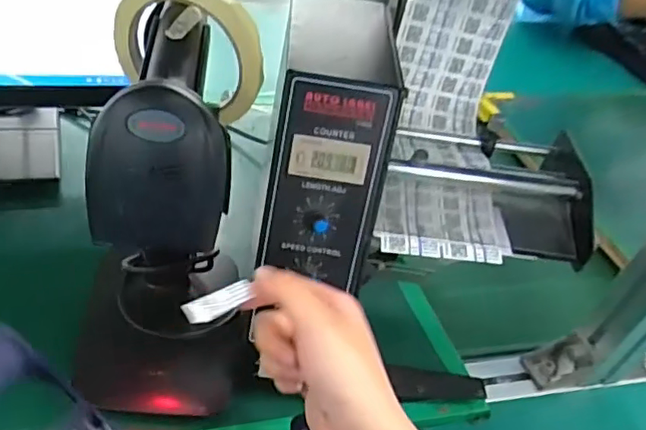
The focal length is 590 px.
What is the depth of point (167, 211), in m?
0.34
